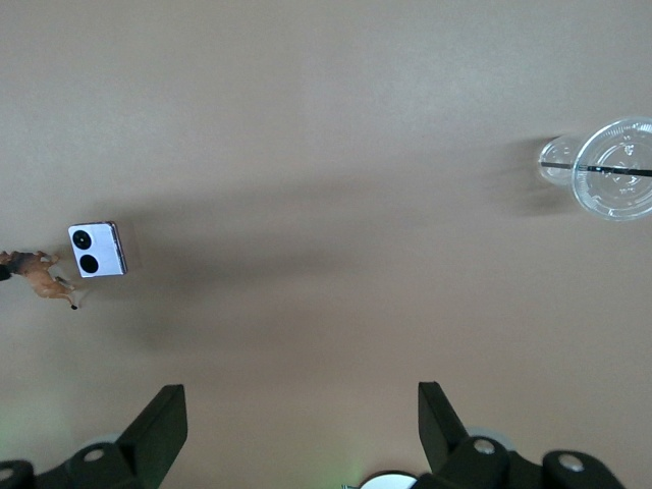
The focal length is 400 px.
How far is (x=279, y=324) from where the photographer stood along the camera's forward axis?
2.047 feet

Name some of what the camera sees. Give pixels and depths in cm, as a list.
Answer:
- phone [97, 250]: 61.0 cm

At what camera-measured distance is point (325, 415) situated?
66.1 centimetres

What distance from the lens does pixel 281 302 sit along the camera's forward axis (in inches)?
24.10

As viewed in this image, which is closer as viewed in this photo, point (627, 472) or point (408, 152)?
point (408, 152)

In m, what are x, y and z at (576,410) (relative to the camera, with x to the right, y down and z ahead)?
(0.379, 0.251, 0.598)

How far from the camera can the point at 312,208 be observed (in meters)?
0.564

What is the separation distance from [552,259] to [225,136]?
48.4 centimetres

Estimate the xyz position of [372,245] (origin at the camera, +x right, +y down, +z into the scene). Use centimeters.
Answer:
(6.3, -0.2, 56.7)

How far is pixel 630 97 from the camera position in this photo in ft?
1.548

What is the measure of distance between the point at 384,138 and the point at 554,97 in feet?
0.699

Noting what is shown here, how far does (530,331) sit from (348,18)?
0.496 m

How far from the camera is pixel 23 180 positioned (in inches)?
24.08

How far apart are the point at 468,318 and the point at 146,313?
0.513 m

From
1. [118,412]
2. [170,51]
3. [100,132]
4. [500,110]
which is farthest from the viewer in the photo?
[118,412]

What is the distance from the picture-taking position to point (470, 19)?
18.58 inches

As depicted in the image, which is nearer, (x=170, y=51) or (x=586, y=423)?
(x=170, y=51)

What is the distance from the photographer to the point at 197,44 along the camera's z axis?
1.708 feet
